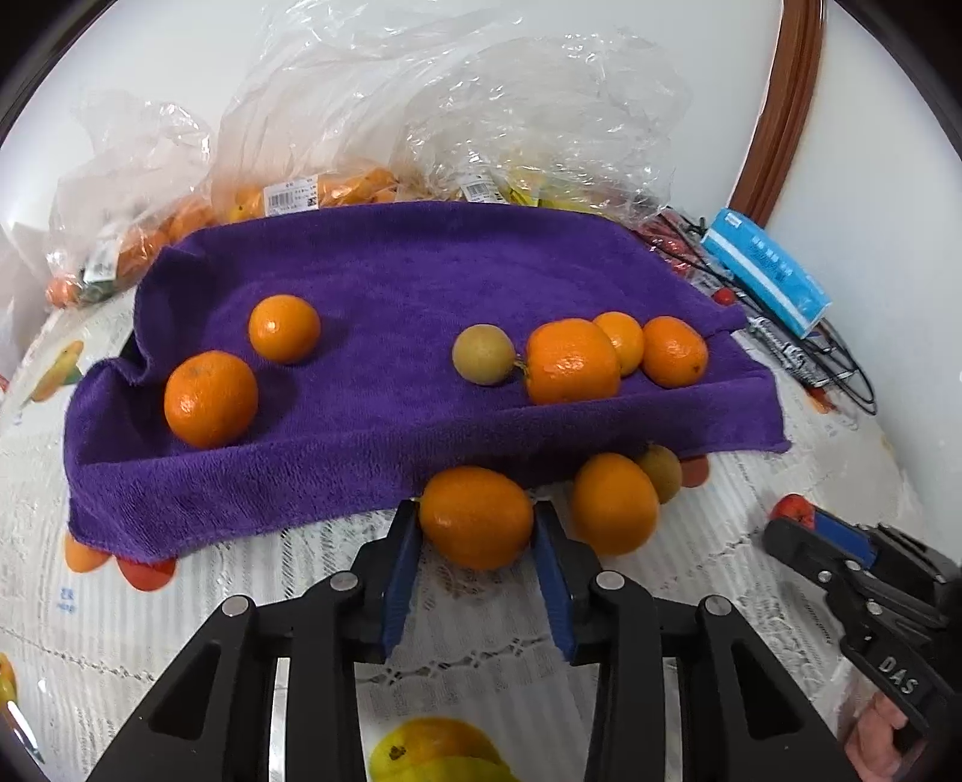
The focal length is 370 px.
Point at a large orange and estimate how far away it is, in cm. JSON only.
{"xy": [475, 514], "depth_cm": 10.3}
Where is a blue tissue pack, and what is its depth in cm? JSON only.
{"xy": [743, 248], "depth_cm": 28.3}
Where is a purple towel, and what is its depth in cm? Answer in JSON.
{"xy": [379, 389], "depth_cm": 15.8}
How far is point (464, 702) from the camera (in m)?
0.088
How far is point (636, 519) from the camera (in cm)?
11.2
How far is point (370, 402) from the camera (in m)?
0.153
